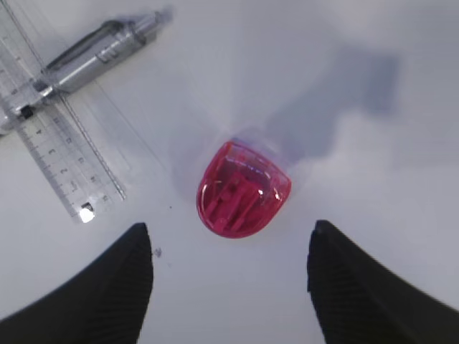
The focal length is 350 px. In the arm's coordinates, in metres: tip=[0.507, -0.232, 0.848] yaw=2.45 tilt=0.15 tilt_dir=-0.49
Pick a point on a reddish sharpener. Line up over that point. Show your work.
Reddish sharpener: pixel (244, 190)
Where the gripper would land: (238, 178)
Offset right in the image: about 0.003 m
Offset up in the image: about -0.005 m
Image right, in the arm's axes = (cos(yaw), sin(yaw)) = (cos(2.45), sin(2.45)) = (-0.770, 0.638)
Image up, in the arm's axes = (-sin(yaw), cos(yaw)) = (-0.638, -0.770)
Move = offset right * image right + offset up * image up = 0.003 * (-0.770, 0.638) + (-0.005) * (-0.638, -0.770) = (0.001, 0.006) m
Target = tip + move = (0.507, -0.232) + (0.001, 0.006) = (0.508, -0.226) m
Distance to move = sqrt(0.001^2 + 0.006^2) = 0.006 m
Lined up before moving (within 0.02 m)? 0.006 < 0.02, so yes
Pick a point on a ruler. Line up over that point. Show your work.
Ruler: pixel (54, 136)
Where the gripper would land: (238, 178)
Offset right in the image: about -0.087 m
Offset up in the image: about 0.012 m
Image right, in the arm's axes = (cos(yaw), sin(yaw)) = (cos(2.45), sin(2.45)) = (-0.770, 0.638)
Image up, in the arm's axes = (-sin(yaw), cos(yaw)) = (-0.638, -0.770)
Move = offset right * image right + offset up * image up = -0.087 * (-0.770, 0.638) + 0.012 * (-0.638, -0.770) = (0.059, -0.065) m
Target = tip + move = (0.507, -0.232) + (0.059, -0.065) = (0.566, -0.297) m
Distance to move = sqrt(0.059^2 + (-0.065)^2) = 0.088 m
Lined up before moving (within 0.02 m)? 0.088 >= 0.02, so no
